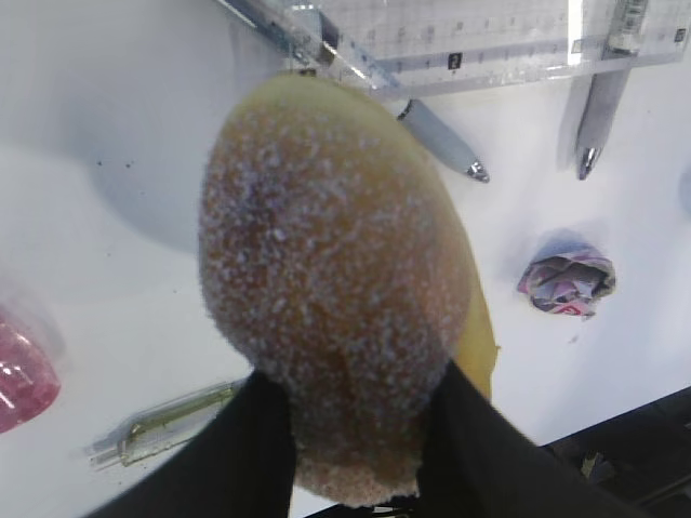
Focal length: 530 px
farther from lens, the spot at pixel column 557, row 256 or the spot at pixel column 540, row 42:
the spot at pixel column 557, row 256
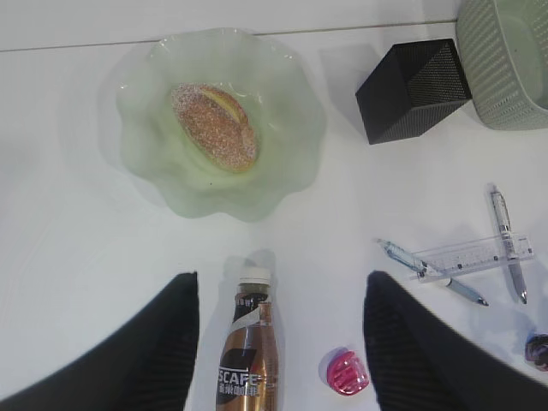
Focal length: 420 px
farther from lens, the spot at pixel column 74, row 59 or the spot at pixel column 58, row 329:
the spot at pixel column 74, row 59
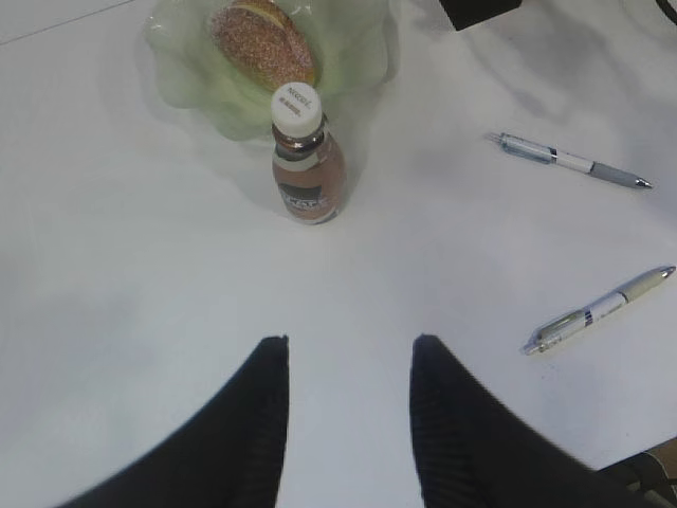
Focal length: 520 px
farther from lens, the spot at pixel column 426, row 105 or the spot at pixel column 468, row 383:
the spot at pixel column 426, row 105
